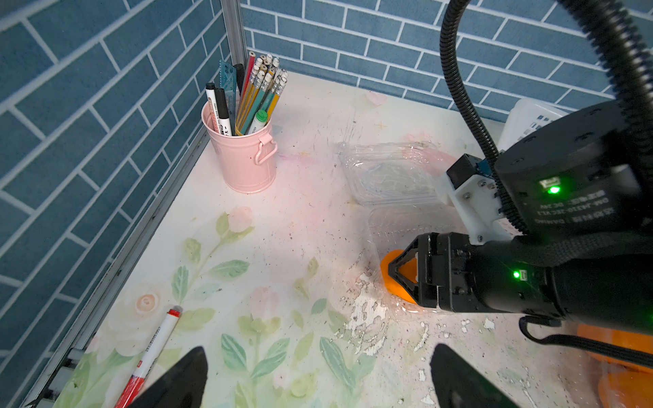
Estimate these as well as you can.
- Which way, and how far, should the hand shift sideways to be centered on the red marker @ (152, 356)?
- Roughly 7.7 in left.
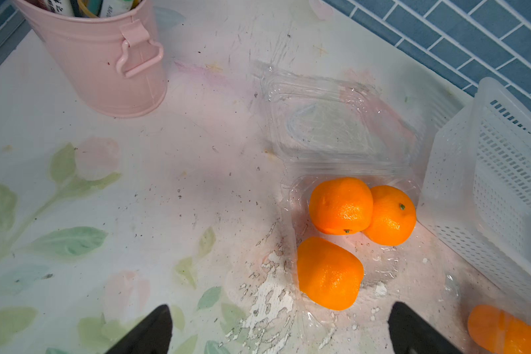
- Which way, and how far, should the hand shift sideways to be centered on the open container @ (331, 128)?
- Roughly 3.2 in right.
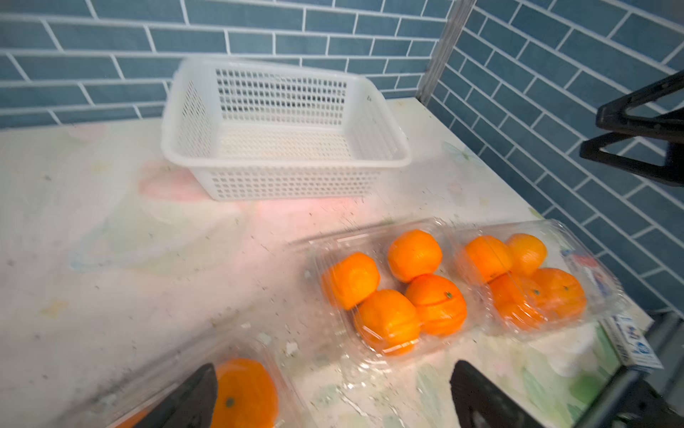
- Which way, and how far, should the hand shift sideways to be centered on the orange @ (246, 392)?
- Roughly 2.9 in left.
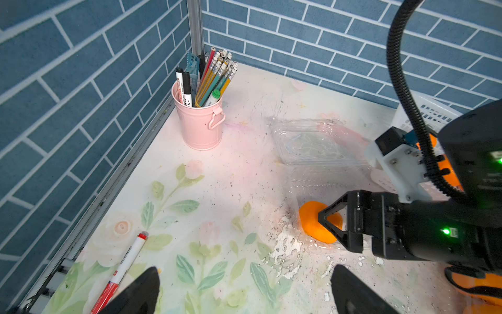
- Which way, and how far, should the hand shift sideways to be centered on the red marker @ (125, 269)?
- Roughly 7.4 in left.
